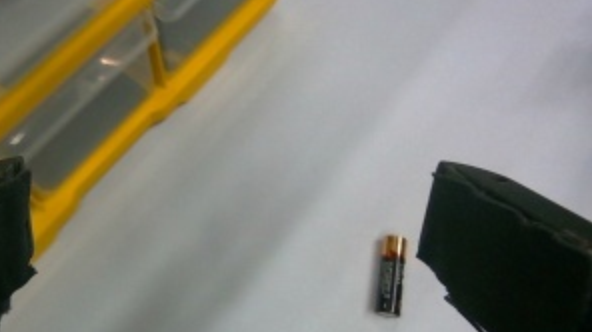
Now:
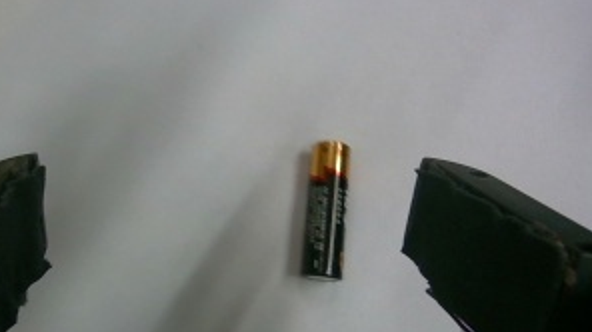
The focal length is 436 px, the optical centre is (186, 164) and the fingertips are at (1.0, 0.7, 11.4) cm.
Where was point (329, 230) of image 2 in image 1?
[393, 286]
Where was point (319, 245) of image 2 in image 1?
[387, 295]
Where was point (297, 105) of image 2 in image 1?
[374, 210]
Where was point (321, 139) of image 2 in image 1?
[388, 233]
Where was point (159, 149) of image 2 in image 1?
[288, 231]
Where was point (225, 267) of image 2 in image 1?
[327, 304]
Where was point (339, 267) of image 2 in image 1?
[398, 308]
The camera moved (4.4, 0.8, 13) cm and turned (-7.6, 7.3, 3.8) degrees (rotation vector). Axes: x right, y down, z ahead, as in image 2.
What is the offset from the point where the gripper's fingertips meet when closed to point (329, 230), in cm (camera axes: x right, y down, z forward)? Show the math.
Same point in image 1: (393, 286)
Lens distortion: small, but there's too little parallax to triangulate reliably
Estimated depth ≈ 14.7 cm
Right of the camera = (x - centre x) × depth / focal length = (329 - 186) × 14.7 / 436 = 4.8 cm
Down from the camera = (y - centre y) × depth / focal length = (230 - 164) × 14.7 / 436 = 2.2 cm
From the fingertips = (right, down, depth) - fingertips = (4.8, 2.2, 14.7) - (1.0, 0.7, 11.4) = (3.8, 1.5, 3.3) cm
Would closing now pinch that exact spot? no
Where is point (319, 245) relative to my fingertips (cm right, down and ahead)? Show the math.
Same point in image 1: (387, 295)
Lens distortion: small
Without the rotation = (387, 295) rotated by (7.6, -7.3, -3.8) degrees = (324, 219)
Disparity in y = 219 - 245 = -26 px
Pixels from centre = 219 - 164 = 55 px
Depth = (focal length × move down - pixels from centre × move ahead) / disparity = (436 × 0.8 - 55 × 13) / (-26) = (348.8 - 715) / (-26) = -366.2 / (-26) = 14.1 cm
Right of the camera = (x - centre x) × depth / focal length = (319 - 186) × 14.1 / 436 = 4.3 cm
Down from the camera = (y - centre y) × depth / focal length = (245 - 164) × 14.1 / 436 = 2.6 cm
From the fingertips = (right, down, depth) - fingertips = (4.3, 2.6, 14.1) - (1.0, 0.7, 11.4) = (3.3, 1.9, 2.7) cm
Would closing now pinch that exact spot? no
